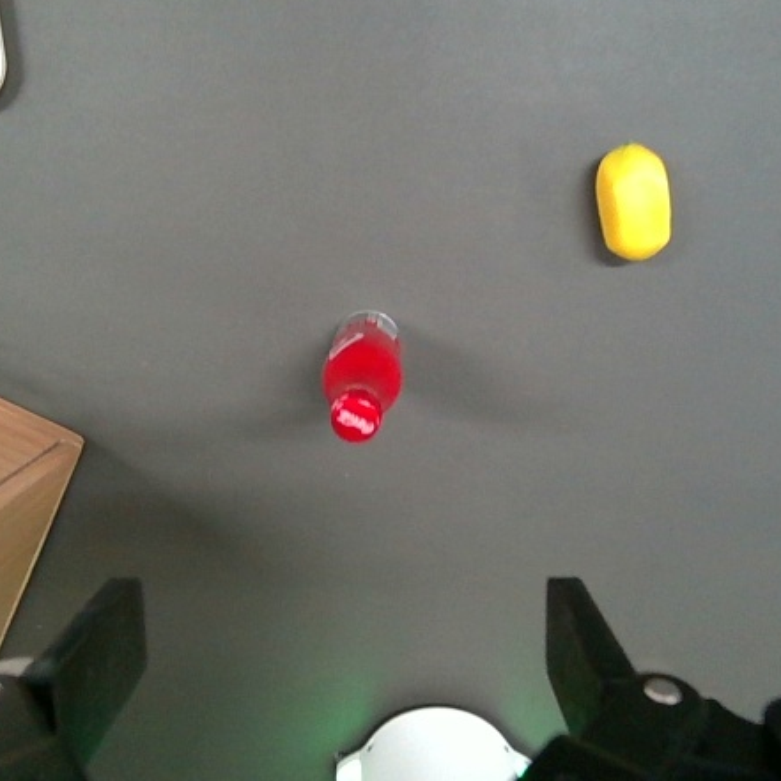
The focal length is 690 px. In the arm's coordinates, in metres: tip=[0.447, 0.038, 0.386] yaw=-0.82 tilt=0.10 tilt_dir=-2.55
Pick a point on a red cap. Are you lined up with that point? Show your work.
Red cap: at (355, 411)
Where the gripper would land: (374, 330)
Gap right in the image ≈ -0.008 m
Gap up in the image ≈ -0.024 m
Image right, in the arm's axes = (cos(yaw), sin(yaw)) = (cos(-0.82), sin(-0.82)) = (0.682, -0.731)
Image up, in the arm's axes = (-sin(yaw), cos(yaw)) = (0.731, 0.682)
Move = gap right × image right + gap up × image up = -0.008 × (0.682, -0.731) + (-0.024) × (0.731, 0.682) = (-0.023, -0.011) m
New position = tip + move = (0.447, 0.038) + (-0.023, -0.011) = (0.424, 0.027) m
Distance to move = √((-0.023)² + (-0.011)²) = 0.025 m
Lined up (within 0.02 m)? 0.025 ≥ 0.02, so no
